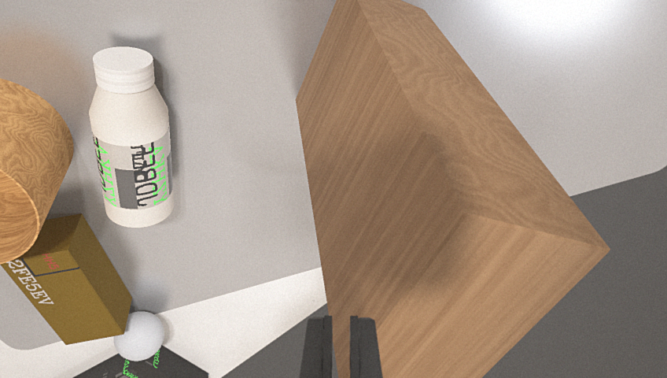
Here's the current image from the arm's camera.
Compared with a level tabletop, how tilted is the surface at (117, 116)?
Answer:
23°
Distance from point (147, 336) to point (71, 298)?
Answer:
7.4 centimetres
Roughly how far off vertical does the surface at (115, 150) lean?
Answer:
75°
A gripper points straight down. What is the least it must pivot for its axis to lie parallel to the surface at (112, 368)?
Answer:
0°
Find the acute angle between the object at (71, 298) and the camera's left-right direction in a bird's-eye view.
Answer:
83°
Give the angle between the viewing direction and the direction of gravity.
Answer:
40°
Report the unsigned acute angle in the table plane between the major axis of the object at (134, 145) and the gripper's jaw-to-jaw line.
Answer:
81°
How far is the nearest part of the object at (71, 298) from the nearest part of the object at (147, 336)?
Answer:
0.7 centimetres
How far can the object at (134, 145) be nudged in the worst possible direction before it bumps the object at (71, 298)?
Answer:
3.5 centimetres
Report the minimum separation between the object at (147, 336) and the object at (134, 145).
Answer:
12.5 centimetres
